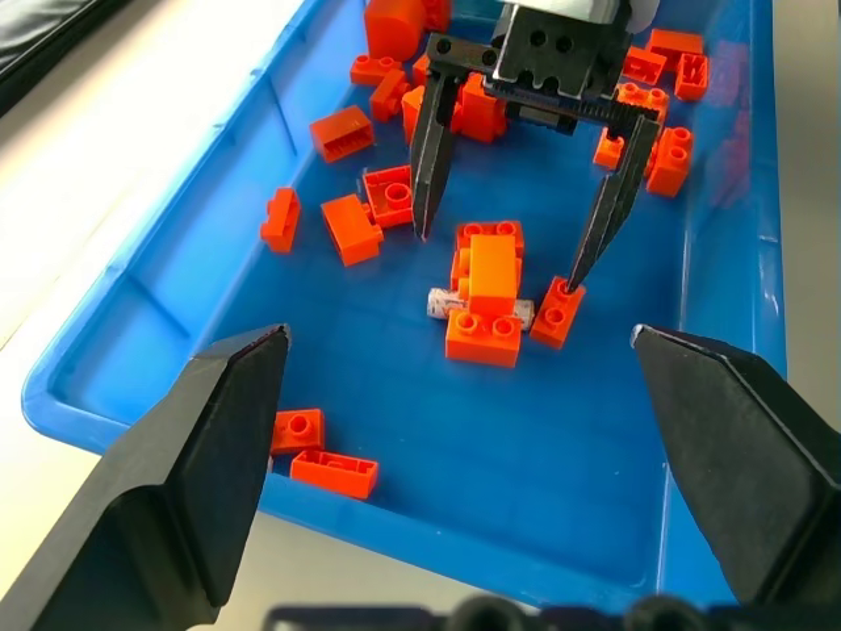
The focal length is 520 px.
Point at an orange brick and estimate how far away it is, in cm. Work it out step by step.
Position in the image: (549, 329)
Endpoints: (544, 343), (566, 291)
Size in pixels = sqrt((566 - 544)^2 + (343 - 291)^2) = 56 px
Real size ≈ 2.5 cm
Distance from the camera = focal length * real size / size in pixels = 520 * 2.5 / 56 = 23.2 cm
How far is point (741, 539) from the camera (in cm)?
6.9
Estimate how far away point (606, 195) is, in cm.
20.0
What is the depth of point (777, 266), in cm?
17.4
